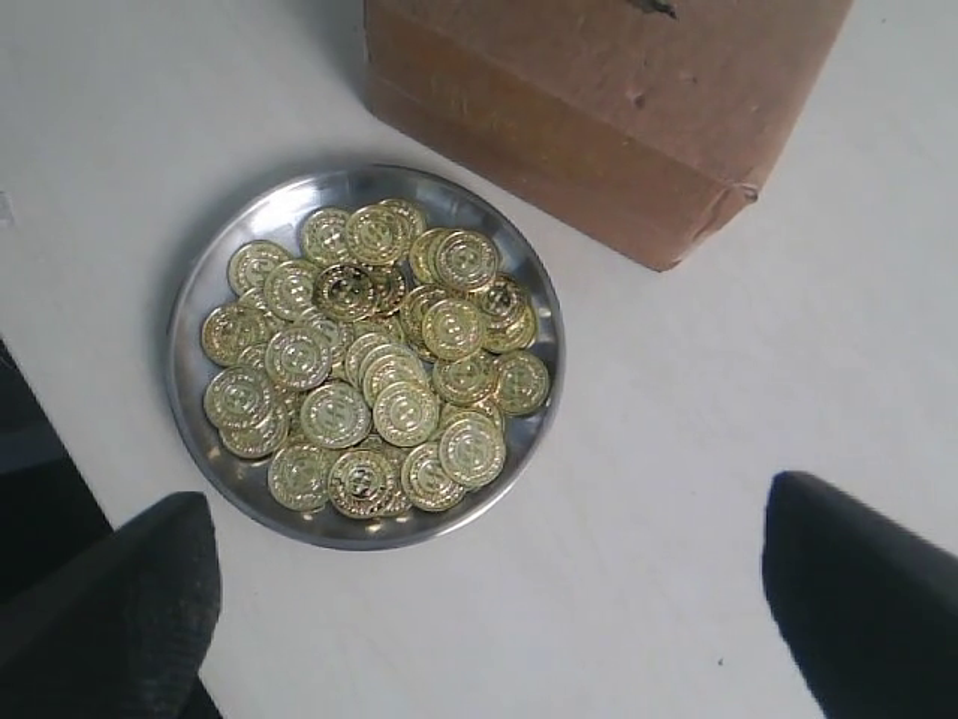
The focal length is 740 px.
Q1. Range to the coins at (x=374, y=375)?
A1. 38.4 cm

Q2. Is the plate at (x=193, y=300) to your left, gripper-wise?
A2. yes

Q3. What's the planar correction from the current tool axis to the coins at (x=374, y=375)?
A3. left: 5.2 cm / down: 8.2 cm

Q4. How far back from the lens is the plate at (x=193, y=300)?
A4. 38.6 cm

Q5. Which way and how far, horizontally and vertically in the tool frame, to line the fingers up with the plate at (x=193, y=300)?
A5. left: 14.6 cm / down: 4.6 cm

